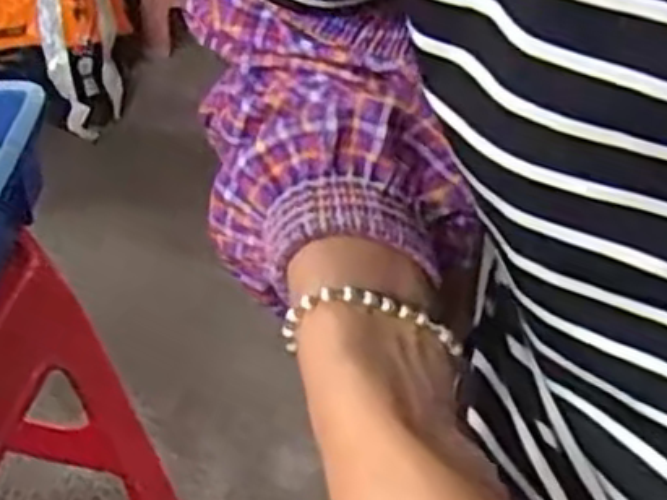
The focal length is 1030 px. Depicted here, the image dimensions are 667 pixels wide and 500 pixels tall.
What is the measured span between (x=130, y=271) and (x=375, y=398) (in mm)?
1145

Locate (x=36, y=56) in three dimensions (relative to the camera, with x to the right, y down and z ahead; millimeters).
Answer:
(-416, -272, 1402)

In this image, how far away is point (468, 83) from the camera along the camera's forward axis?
0.30 meters

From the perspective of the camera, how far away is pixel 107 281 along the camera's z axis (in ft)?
4.50

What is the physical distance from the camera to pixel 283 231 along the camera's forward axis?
35.5 centimetres

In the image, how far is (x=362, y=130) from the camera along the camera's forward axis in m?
0.36

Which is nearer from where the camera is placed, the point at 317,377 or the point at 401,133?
the point at 317,377

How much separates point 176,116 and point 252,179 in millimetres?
1190

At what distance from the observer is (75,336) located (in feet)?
2.38

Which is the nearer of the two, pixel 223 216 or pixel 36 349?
pixel 223 216

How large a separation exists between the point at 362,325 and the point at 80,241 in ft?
3.56

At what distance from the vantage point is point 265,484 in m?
1.08

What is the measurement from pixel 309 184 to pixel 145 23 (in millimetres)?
1206

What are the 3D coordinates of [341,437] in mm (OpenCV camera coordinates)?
(2, 52, 295)

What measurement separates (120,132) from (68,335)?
0.77 m

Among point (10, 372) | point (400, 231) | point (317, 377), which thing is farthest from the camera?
point (10, 372)

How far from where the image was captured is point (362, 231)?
1.149ft

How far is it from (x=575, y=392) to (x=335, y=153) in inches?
4.37

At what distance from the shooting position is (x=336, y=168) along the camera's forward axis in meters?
0.36

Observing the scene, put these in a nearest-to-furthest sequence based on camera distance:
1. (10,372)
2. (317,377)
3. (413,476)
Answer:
1. (413,476)
2. (317,377)
3. (10,372)

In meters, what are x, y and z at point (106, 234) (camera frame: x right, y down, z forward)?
(-0.309, -0.020, 1.384)

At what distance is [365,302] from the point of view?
0.33m

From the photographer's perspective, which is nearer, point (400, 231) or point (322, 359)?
point (322, 359)
